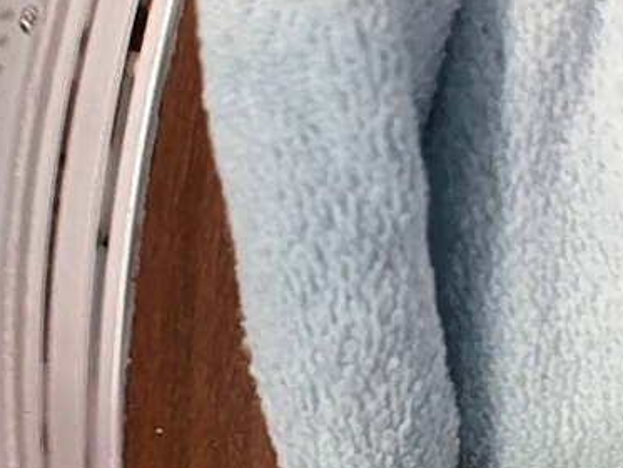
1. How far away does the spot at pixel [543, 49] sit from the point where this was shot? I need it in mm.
Around 74 mm
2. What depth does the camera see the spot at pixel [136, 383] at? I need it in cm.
Around 14.7 cm
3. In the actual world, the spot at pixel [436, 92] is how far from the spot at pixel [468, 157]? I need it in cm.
Around 1.1 cm
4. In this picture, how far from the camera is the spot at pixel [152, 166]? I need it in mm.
Around 142 mm
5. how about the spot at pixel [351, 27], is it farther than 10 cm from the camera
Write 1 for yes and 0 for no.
0
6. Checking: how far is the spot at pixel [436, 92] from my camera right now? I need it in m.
Around 0.081 m
